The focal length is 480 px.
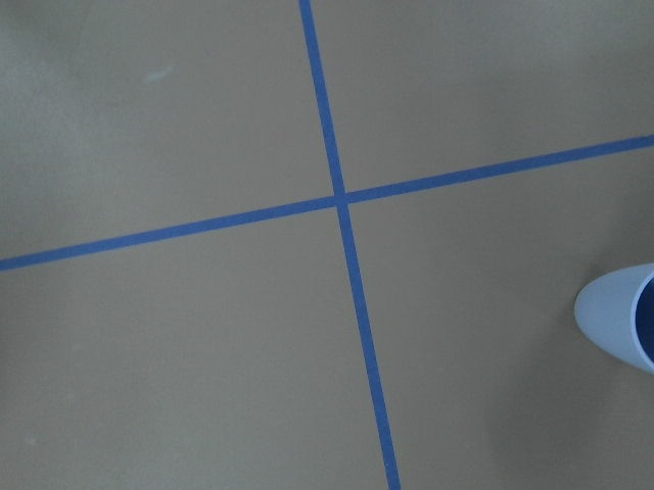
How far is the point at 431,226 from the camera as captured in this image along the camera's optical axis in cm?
41.2

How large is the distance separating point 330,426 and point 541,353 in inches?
7.43

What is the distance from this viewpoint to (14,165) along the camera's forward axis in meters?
0.431

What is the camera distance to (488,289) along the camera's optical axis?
0.407 m

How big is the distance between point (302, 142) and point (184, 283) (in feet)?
0.533

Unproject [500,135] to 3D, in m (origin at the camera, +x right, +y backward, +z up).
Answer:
(0.150, -0.413, 0.098)

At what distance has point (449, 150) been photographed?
41.4 cm

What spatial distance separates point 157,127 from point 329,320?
0.758 feet

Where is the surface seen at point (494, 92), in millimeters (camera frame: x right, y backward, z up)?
(145, -415, 136)

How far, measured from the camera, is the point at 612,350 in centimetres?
34.7

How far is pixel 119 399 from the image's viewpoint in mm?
415

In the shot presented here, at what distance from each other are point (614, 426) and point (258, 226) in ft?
1.135

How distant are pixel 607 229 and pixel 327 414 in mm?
287

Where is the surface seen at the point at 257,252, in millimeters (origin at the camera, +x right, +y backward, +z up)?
(-62, -417, -4)

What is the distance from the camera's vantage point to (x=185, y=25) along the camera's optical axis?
1.415 feet

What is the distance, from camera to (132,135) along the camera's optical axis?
16.84 inches

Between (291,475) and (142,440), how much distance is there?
5.23 inches

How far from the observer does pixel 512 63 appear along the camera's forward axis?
1.365 feet
